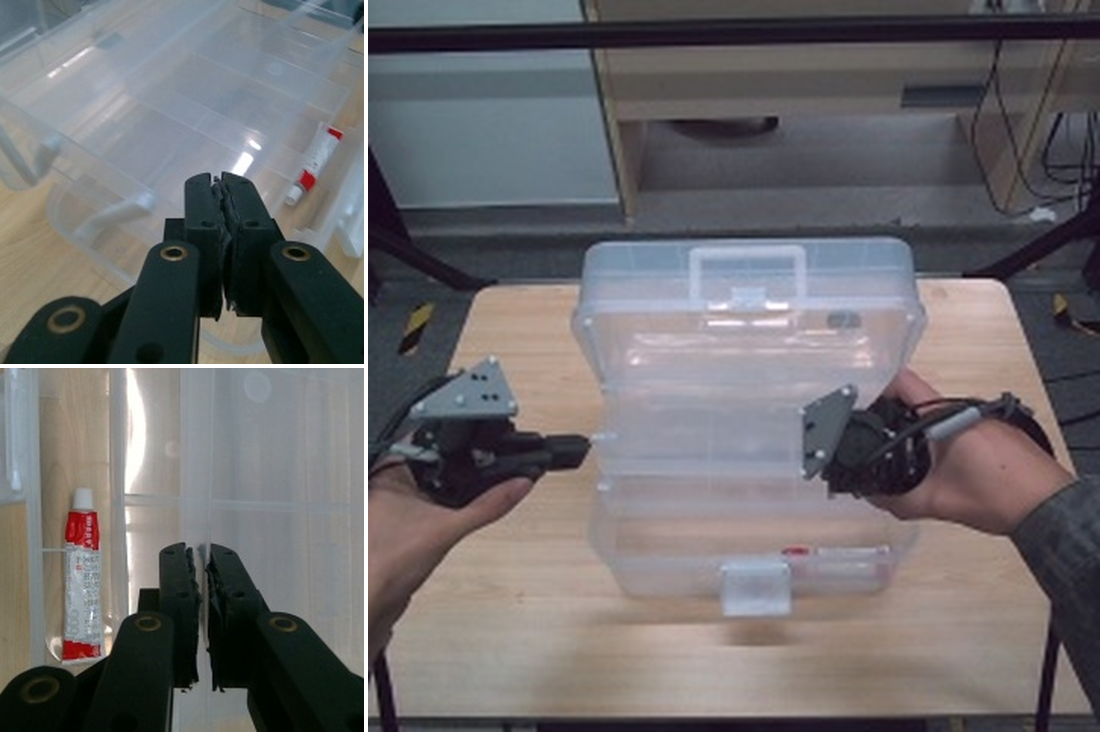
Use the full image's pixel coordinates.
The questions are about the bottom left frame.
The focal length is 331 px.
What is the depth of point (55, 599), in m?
0.241
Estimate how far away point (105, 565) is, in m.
0.274
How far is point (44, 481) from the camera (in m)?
0.257
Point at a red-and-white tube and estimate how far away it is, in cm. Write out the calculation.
Position in the image: (82, 588)
Edge pixels: (83, 488), (83, 658)
Apparent size = 658 − 488 = 170 px
Real size ≈ 12.3 cm
Depth = focal length × real size ÷ apparent size = 331 × 12.3 ÷ 170 = 23.9 cm
